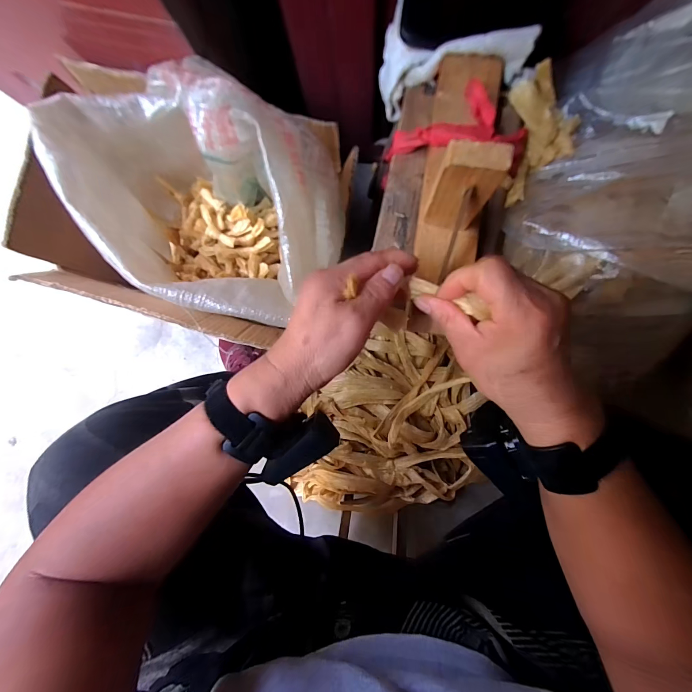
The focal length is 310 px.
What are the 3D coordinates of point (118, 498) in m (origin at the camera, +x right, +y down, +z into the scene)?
(-0.147, 0.099, 0.202)

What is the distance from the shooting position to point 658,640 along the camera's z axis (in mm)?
187

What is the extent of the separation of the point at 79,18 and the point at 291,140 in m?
0.39

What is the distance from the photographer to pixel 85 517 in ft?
0.65

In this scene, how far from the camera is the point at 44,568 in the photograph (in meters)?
0.18

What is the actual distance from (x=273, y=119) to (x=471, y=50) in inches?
8.27

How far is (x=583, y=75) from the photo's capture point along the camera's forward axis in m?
0.36

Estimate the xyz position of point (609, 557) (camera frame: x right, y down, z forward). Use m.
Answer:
(0.173, 0.138, 0.205)

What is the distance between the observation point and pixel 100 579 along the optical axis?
0.614 ft

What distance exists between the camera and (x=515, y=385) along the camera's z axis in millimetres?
203

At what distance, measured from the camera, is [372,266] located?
23.5cm

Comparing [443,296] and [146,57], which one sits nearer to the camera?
[443,296]

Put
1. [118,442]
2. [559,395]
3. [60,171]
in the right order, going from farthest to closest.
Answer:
[60,171] → [118,442] → [559,395]

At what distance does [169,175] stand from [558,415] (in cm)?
58.8

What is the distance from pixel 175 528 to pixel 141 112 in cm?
46.2

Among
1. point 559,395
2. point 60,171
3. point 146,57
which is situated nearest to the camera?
point 559,395

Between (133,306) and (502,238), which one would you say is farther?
(133,306)

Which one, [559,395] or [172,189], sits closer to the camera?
[559,395]

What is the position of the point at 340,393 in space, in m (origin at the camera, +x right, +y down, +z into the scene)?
(-0.011, 0.086, 0.574)

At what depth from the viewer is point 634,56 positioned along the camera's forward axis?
327 mm

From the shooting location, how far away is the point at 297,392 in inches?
8.74

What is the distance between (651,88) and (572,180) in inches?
5.93

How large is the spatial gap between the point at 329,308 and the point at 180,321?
0.30 meters
